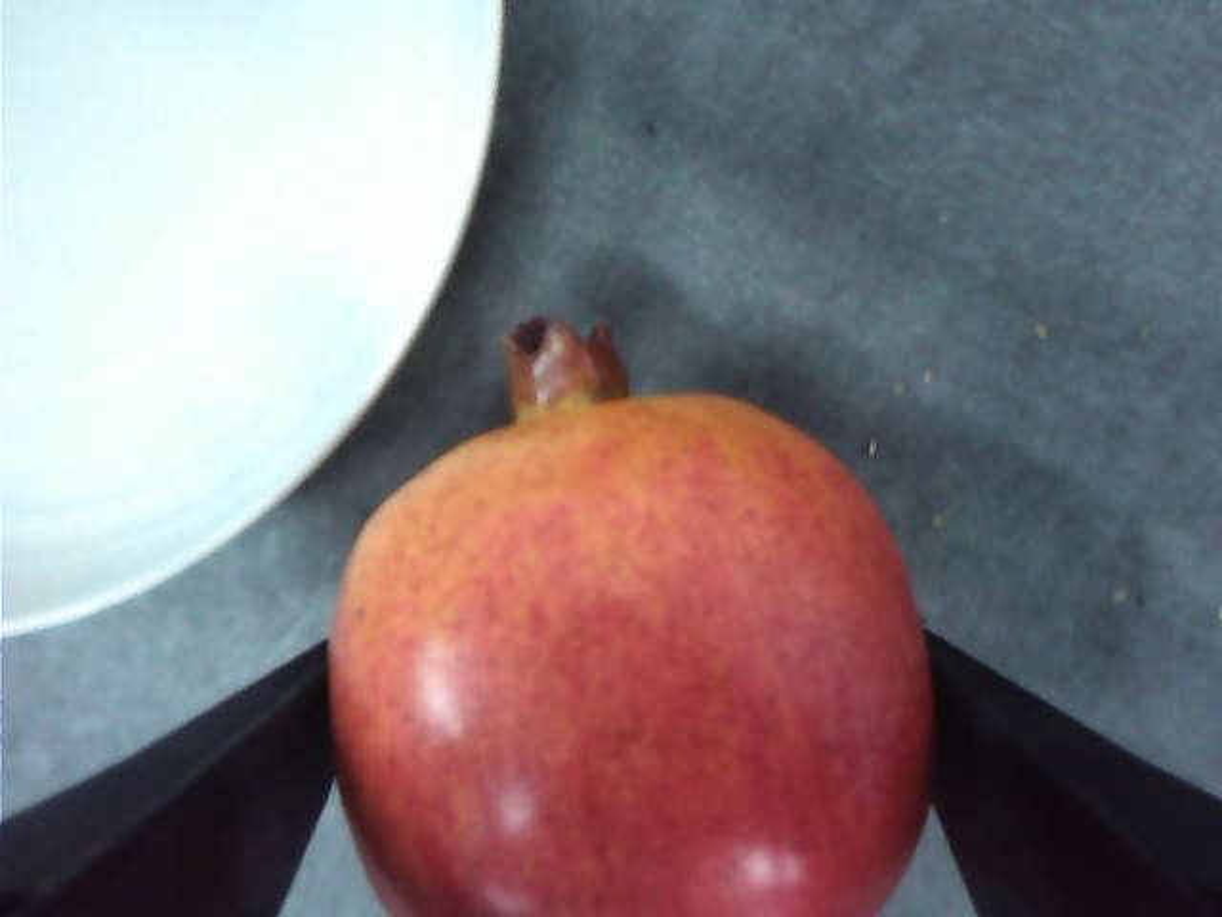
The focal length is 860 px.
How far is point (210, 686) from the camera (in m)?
0.161
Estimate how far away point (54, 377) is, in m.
0.159
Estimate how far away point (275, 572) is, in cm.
15.9
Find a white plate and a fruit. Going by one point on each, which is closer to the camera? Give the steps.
White plate: pixel (239, 176), depth ~ 15.3 cm
Fruit: pixel (631, 669), depth ~ 8.0 cm
Compare the depths: 8.0 < 15.3
Closer: fruit
